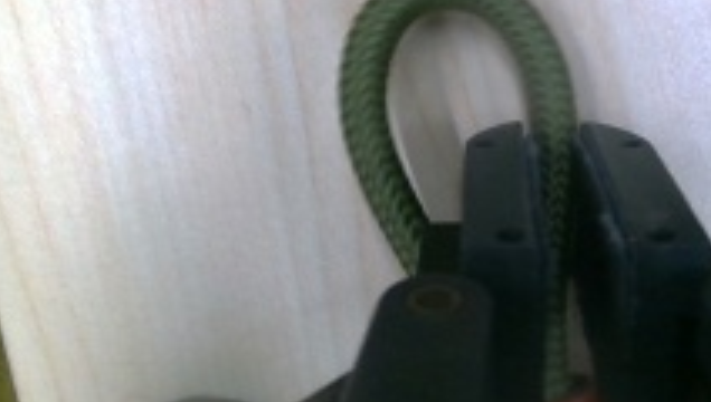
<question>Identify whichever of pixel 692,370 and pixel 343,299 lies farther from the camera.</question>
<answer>pixel 343,299</answer>
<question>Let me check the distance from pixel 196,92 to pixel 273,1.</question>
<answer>0.019 meters</answer>
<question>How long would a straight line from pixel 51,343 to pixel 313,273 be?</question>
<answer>0.047 meters</answer>
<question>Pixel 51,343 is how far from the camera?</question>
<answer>0.134 meters</answer>
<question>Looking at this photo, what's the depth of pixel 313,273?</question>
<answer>0.121 meters</answer>
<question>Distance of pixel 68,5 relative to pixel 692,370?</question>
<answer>0.110 meters</answer>
